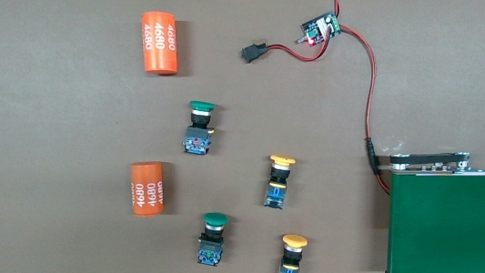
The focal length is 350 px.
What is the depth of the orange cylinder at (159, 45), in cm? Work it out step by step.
True span: about 8.5 cm
Edges: (158, 11), (160, 73)
Span in pixels = sqrt((160 - 158)^2 + (73 - 11)^2) = 62 px
Depth = focal length * true span / span in pixels = 350 * 8.5 / 62 = 48.0 cm
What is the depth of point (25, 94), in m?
0.551
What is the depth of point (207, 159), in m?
0.560
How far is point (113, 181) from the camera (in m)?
0.568
